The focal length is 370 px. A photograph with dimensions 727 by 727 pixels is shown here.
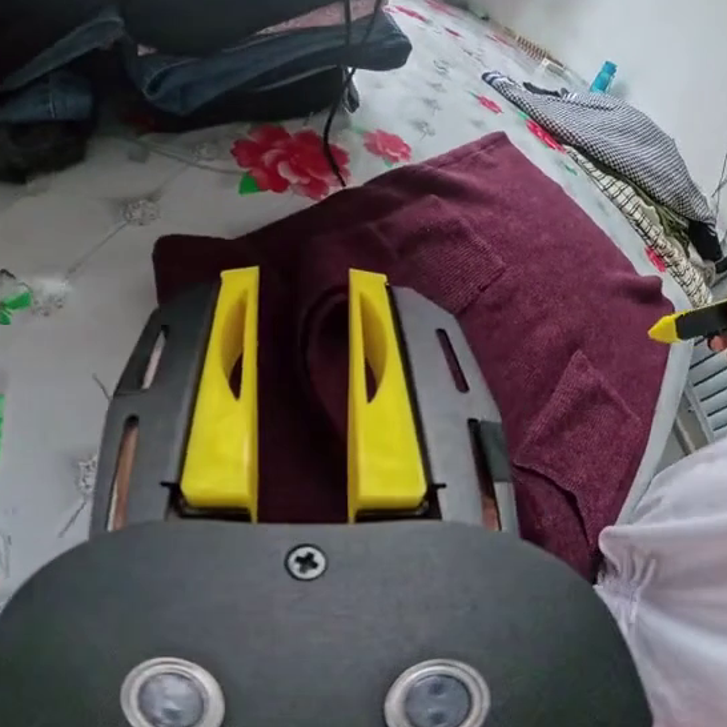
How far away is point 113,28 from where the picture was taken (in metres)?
0.17

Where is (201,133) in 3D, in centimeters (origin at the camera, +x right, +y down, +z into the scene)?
(-17.8, -24.9, 33.4)

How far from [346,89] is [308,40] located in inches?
5.28

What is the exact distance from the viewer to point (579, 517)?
31.1 centimetres

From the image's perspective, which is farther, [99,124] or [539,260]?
[539,260]

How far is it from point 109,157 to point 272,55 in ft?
0.66

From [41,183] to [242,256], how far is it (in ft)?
0.71

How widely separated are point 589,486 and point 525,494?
82 millimetres

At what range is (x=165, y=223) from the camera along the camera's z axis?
0.913ft

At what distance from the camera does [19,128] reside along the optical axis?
0.611 feet

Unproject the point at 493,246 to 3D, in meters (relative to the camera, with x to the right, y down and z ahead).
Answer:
(0.160, -0.133, 0.425)

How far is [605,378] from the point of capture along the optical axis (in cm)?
40.9

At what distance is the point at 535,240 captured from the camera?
47.5 centimetres

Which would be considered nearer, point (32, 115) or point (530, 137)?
point (32, 115)

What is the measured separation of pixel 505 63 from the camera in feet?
3.47

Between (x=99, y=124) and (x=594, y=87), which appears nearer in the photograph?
(x=99, y=124)

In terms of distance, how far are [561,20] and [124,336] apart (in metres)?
2.43

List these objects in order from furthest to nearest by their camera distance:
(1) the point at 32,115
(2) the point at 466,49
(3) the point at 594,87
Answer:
(3) the point at 594,87
(2) the point at 466,49
(1) the point at 32,115

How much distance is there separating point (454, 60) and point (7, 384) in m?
1.16

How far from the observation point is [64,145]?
23.1cm

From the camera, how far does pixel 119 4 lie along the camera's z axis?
6.14 inches

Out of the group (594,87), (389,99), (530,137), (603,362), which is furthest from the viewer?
(594,87)

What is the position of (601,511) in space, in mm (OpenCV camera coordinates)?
(229, 154, 319)
